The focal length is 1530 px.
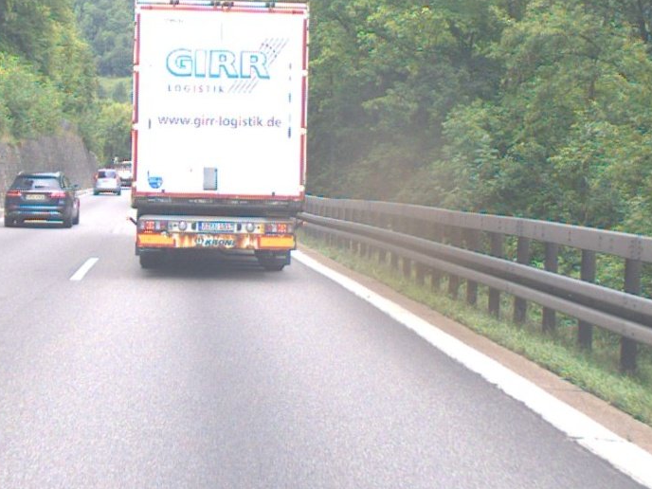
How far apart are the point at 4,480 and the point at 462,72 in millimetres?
43923

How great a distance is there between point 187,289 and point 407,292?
120 inches

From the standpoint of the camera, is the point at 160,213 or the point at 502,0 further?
the point at 502,0

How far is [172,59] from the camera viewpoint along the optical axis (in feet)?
70.5

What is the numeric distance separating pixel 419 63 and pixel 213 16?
37.8m

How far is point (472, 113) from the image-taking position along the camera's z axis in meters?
50.6

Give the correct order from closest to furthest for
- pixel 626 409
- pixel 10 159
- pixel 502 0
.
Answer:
1. pixel 626 409
2. pixel 502 0
3. pixel 10 159

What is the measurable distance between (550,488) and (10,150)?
59.8 meters

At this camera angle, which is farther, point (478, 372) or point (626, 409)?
point (478, 372)

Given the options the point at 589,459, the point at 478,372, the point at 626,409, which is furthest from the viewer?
the point at 478,372

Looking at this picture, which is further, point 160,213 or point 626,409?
point 160,213

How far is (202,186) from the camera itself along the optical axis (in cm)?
2164

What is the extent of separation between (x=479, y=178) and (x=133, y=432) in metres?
37.9

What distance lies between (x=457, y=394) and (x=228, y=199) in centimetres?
1086

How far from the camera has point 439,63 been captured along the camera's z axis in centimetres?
5458

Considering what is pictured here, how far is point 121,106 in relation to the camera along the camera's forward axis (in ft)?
70.6

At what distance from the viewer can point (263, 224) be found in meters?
22.0

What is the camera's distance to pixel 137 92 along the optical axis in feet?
70.6

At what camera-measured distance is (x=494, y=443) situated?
360 inches

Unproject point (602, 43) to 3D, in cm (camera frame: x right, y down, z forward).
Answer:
(732, -512, 4100)

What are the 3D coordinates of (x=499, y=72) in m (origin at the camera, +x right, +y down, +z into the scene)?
(5.96, -5.66, 52.89)

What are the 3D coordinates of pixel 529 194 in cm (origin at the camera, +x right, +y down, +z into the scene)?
(641, -150, 4878)

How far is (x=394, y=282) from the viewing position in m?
22.7
